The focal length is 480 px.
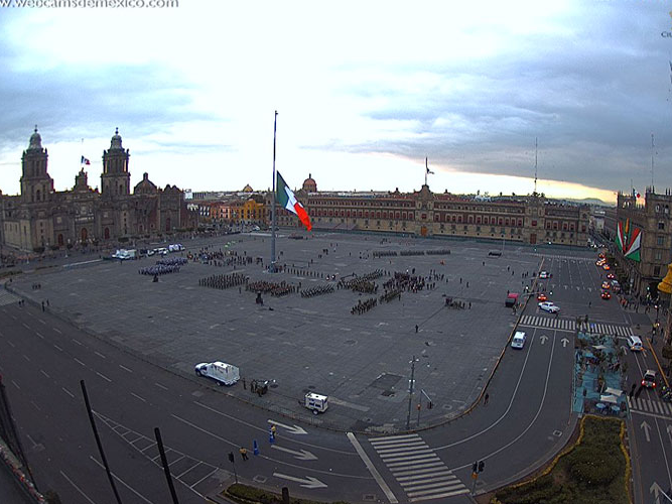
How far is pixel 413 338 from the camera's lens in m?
41.2

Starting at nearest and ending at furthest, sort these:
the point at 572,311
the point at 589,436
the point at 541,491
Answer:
1. the point at 541,491
2. the point at 589,436
3. the point at 572,311

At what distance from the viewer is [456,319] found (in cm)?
4787

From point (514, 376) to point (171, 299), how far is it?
3773cm

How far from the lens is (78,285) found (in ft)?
204

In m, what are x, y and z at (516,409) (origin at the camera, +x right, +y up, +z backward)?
(10.58, -9.26, -28.05)

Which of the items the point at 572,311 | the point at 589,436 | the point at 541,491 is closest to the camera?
the point at 541,491

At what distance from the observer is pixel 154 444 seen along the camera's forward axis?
2412cm

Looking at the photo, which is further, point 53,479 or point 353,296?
point 353,296

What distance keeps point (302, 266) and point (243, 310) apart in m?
29.3

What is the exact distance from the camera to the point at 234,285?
62.7m

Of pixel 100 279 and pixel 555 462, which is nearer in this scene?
pixel 555 462

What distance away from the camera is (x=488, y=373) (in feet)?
110

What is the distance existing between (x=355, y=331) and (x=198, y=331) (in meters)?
13.7

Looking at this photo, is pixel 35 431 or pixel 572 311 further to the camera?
pixel 572 311

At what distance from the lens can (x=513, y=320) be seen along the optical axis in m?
48.0

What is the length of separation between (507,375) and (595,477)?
13.0 m

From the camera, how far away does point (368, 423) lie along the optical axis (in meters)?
26.1

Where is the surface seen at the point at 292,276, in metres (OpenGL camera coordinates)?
(-6.15, -3.55, -69.09)

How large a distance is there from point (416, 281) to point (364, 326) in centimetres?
2140

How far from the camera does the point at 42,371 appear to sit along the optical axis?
1294 inches

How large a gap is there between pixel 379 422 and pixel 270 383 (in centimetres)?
833

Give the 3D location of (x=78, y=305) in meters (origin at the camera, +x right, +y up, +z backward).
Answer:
(-26.97, -5.66, -51.44)
